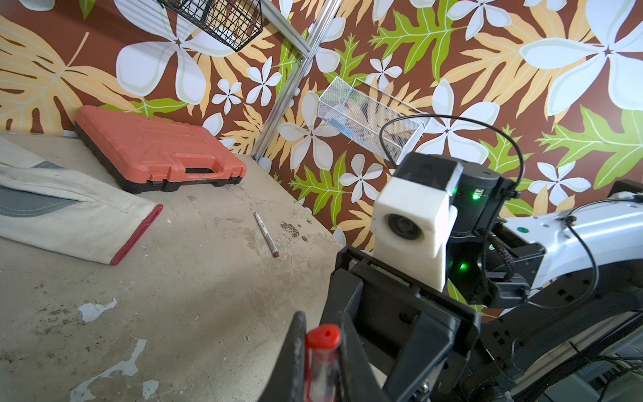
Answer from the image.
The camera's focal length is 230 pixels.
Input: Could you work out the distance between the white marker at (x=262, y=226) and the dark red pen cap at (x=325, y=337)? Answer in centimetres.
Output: 45.6
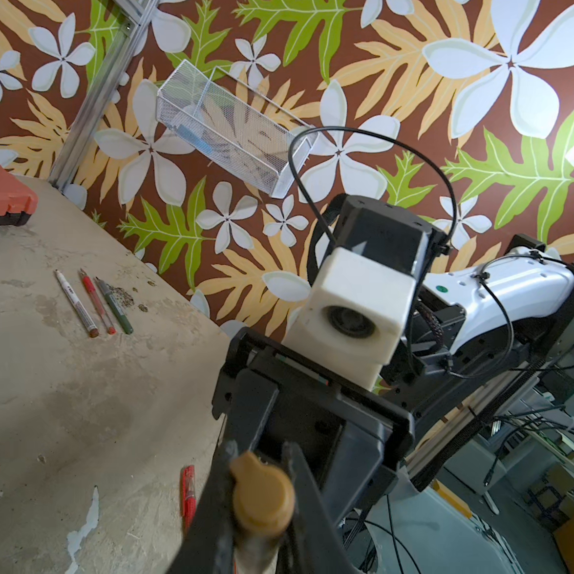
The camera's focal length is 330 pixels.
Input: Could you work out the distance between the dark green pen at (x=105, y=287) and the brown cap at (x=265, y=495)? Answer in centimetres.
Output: 52.9
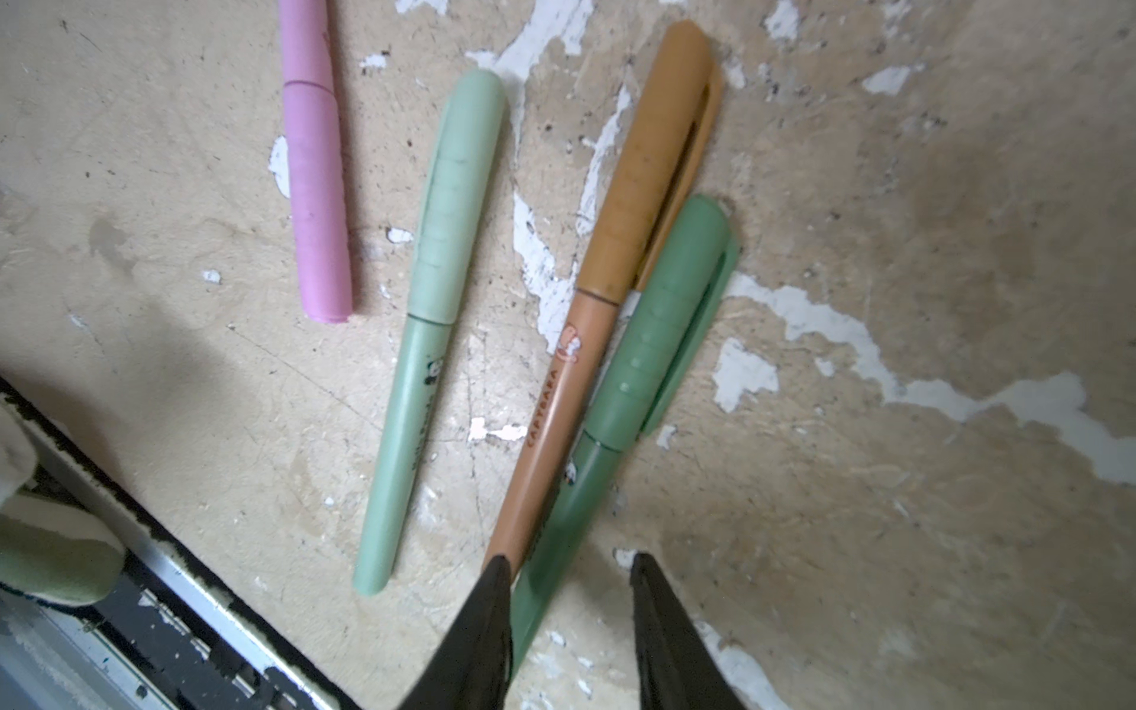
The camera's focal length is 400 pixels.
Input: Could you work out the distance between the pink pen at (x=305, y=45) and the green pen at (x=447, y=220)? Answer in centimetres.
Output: 5.8
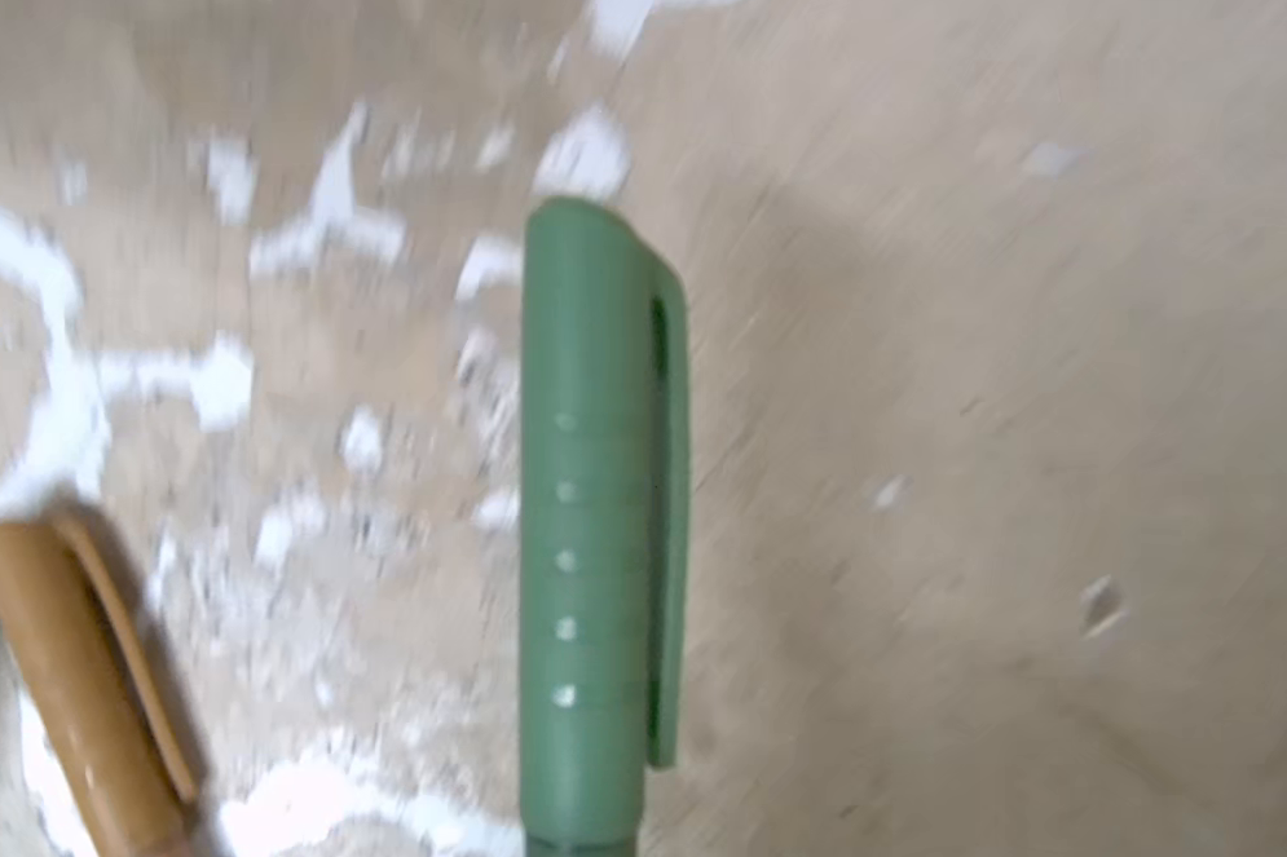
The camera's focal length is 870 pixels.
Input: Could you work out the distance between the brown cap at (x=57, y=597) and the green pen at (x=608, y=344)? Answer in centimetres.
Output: 10.9
